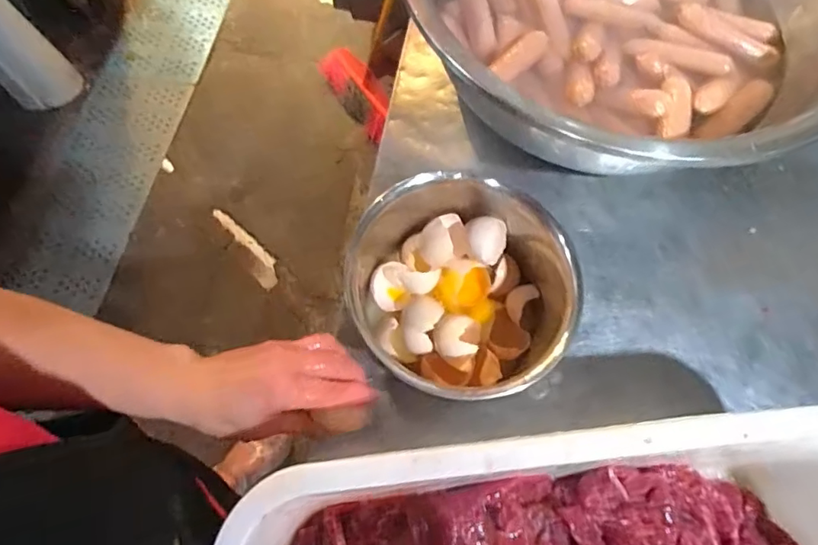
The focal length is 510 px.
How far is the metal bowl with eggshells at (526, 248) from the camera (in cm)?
44.1
